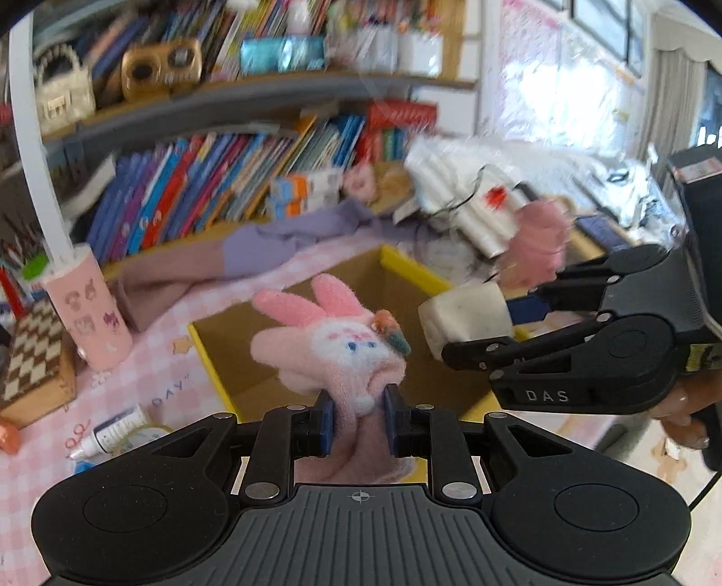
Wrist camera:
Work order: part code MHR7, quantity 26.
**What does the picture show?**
A gripper holds a pink plush rabbit-like item over an open box on a cluttered desk, with another gripper holding a whitish object at the right.

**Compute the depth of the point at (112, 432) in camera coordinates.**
Around 27.1 centimeters.

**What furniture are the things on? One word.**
Desk

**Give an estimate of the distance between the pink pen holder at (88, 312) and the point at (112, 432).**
Around 15.8 centimeters.

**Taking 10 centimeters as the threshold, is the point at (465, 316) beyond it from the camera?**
Yes.

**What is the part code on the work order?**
MHR7

